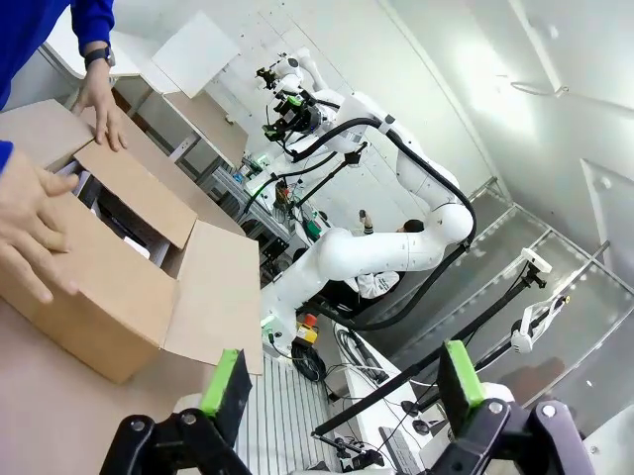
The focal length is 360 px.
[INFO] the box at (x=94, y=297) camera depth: 0.318 m
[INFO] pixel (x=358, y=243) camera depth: 0.916 m
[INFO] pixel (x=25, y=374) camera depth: 0.271 m
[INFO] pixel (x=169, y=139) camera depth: 2.831 m
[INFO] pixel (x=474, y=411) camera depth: 0.092 m
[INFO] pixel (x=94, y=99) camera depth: 0.507 m
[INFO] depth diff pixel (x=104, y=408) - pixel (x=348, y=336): -0.941 m
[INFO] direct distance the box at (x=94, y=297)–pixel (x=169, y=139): 2.881 m
